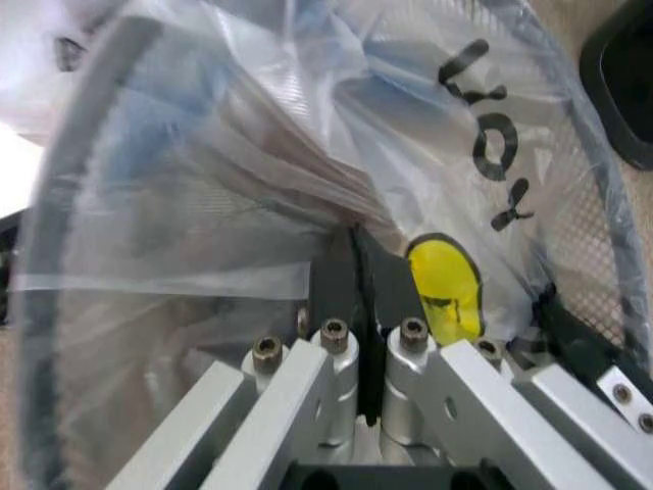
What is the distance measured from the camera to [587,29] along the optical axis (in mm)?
626

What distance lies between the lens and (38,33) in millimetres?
218

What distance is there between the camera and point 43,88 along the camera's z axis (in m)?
0.235

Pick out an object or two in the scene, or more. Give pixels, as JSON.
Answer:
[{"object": "bag film", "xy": [204, 205]}]

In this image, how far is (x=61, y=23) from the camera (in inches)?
8.79

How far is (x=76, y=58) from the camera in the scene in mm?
237

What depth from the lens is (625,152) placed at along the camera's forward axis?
0.563 meters
